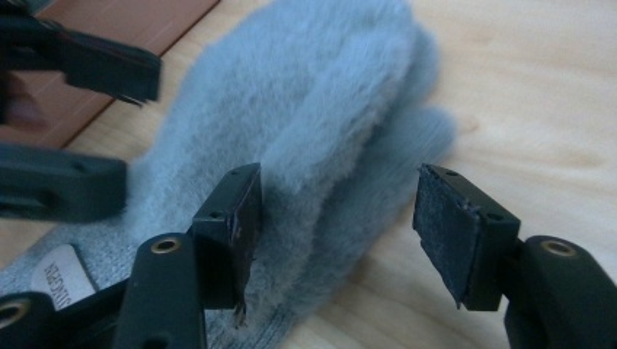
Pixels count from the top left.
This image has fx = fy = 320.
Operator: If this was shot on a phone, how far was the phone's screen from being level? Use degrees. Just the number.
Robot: 33
